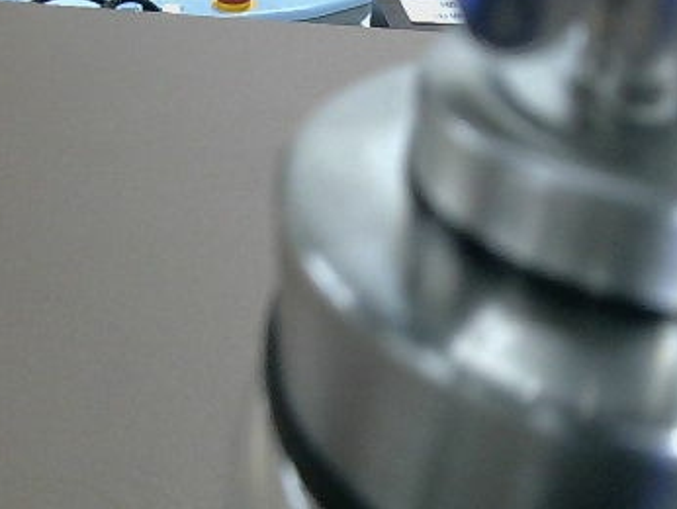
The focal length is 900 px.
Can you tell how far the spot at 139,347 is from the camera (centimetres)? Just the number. 28.9
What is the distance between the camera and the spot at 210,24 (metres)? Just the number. 0.501
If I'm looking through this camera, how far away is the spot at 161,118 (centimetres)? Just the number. 41.3
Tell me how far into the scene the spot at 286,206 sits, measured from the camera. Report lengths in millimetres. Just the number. 353
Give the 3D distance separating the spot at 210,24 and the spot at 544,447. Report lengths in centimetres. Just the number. 34.6
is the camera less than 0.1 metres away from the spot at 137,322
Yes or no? No
